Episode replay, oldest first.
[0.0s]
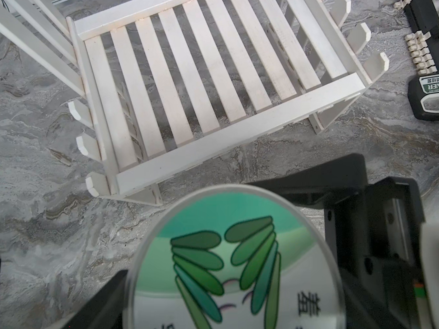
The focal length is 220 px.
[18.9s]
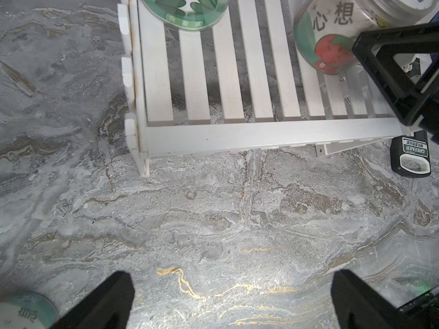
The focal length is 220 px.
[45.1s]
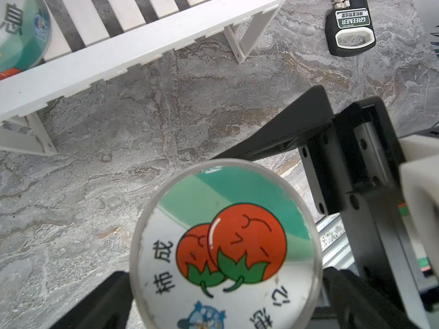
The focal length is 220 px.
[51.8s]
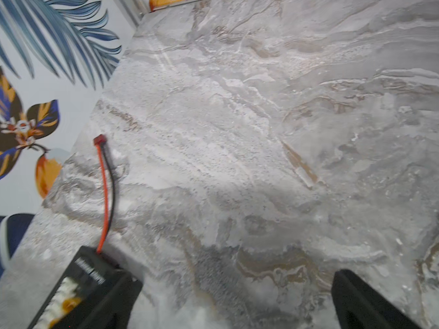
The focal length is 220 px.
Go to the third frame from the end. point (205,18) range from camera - 186 millimeters
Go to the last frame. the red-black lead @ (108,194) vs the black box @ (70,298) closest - The black box
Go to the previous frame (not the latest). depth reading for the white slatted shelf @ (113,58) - 169 millimeters
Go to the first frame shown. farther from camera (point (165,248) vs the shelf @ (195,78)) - The shelf @ (195,78)
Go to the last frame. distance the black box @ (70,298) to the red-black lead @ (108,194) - 91 millimeters
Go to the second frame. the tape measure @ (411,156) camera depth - 413 millimeters
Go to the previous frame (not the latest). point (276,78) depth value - 352 millimeters
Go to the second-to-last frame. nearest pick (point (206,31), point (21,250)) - Point (206,31)
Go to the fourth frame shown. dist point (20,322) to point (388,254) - 302 millimeters
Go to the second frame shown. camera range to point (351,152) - 392 millimeters
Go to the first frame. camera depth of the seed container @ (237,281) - 80 millimeters
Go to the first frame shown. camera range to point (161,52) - 262 millimeters
